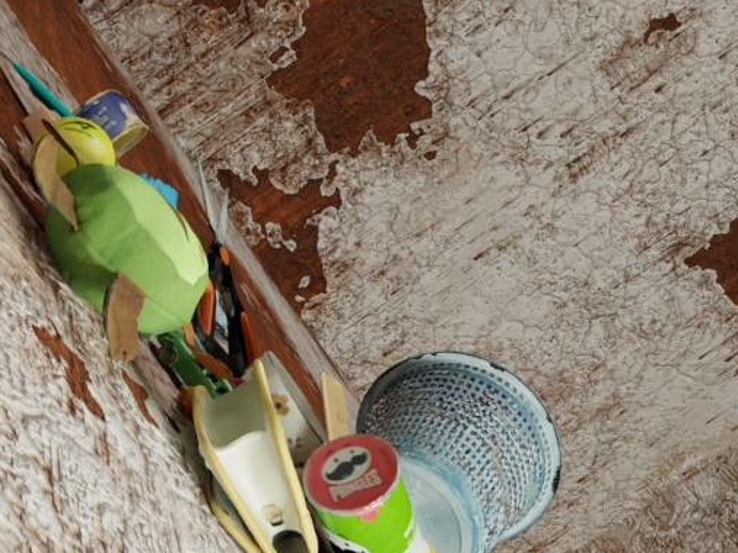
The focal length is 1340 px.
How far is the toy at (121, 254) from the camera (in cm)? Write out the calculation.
Opposite edges: (43, 121), (177, 332)
Physical size ≈ 17.4 cm
Size in the image = √((177 - 43)² + (332 - 121)²) = 250 px
Distance = focal length × physical size / size in the image = 1340 × 17.4 / 250 = 93.3 cm
